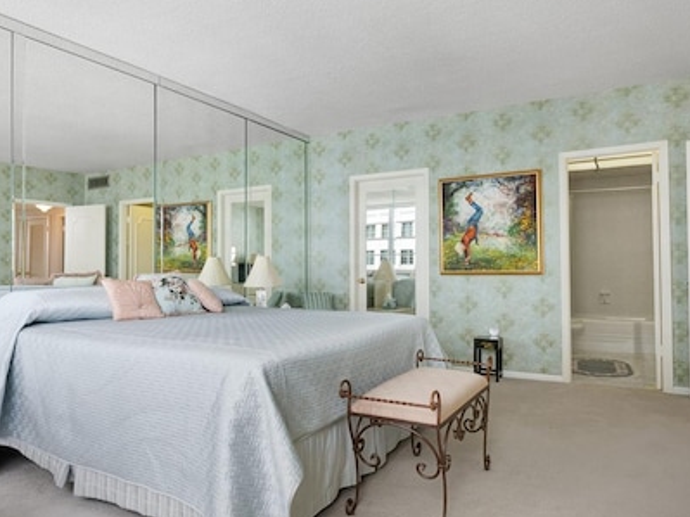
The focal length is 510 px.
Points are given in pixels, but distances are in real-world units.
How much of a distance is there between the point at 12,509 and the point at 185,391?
103 cm

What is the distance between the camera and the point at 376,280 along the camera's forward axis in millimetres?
5621

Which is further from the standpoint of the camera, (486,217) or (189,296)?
(486,217)

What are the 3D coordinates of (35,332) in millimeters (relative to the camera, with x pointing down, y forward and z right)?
(376, 2502, -1570)

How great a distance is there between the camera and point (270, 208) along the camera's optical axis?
17.5ft

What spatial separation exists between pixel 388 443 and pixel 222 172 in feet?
9.58

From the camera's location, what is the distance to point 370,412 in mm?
2199

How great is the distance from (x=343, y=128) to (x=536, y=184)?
216 centimetres

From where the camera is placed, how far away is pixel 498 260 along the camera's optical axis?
194 inches

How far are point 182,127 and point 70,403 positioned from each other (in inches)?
104

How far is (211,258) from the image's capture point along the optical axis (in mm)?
4431

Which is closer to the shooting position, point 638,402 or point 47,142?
point 47,142

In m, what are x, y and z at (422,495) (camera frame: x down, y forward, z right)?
(1.10, 2.36, 0.36)

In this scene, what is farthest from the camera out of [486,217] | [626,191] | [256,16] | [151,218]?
[626,191]

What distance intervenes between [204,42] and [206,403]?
8.44 ft

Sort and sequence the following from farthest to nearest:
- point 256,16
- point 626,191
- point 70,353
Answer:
point 626,191 > point 256,16 > point 70,353

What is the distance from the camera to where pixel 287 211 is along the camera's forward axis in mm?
5607

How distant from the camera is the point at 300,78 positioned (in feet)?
13.5

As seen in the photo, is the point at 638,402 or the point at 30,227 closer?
the point at 30,227

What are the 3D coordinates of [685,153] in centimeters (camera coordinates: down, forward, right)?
(-85, 421, 275)

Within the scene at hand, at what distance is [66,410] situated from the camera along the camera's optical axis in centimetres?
227

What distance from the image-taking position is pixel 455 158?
5150 millimetres

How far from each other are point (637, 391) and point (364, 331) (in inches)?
115
